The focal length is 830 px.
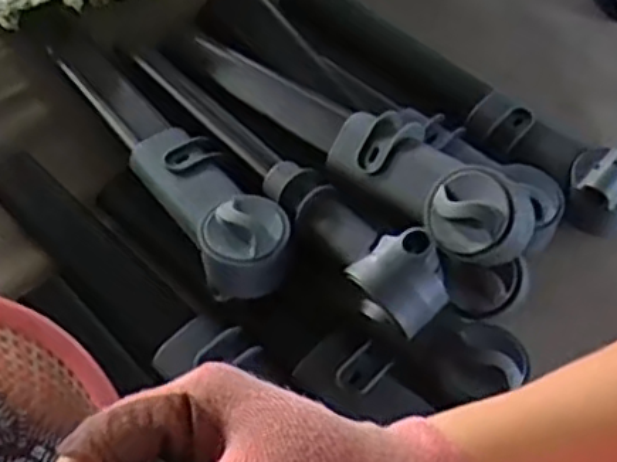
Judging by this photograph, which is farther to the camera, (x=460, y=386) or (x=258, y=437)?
(x=460, y=386)

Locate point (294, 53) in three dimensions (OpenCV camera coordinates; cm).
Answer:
(-1.3, -15.7, 73.1)

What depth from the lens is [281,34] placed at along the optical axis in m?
0.741

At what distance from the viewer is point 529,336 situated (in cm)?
68.5

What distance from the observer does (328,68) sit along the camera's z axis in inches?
29.22

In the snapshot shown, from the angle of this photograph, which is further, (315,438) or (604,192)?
(604,192)

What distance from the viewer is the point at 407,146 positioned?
621 millimetres

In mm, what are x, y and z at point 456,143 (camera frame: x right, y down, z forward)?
(126, -74, 708)

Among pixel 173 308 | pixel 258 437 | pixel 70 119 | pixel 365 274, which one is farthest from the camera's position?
pixel 70 119

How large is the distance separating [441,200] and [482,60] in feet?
0.822

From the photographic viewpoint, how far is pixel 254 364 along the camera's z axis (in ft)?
1.983

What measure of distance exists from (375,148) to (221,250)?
5.60 inches

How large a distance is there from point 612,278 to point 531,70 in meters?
0.207

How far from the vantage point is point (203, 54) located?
0.757 meters

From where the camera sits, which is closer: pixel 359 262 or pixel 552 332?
pixel 359 262

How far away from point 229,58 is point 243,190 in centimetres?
16.6

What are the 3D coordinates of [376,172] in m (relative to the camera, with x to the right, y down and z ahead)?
(0.052, -0.045, 0.628)

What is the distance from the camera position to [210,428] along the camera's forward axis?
0.929ft

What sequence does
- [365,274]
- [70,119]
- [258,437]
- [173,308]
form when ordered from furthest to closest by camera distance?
[70,119]
[173,308]
[365,274]
[258,437]

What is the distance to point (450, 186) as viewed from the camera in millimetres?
584

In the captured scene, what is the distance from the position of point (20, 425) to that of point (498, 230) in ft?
1.217

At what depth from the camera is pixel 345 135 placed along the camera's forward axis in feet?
2.096

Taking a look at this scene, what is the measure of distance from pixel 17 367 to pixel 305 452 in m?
0.390
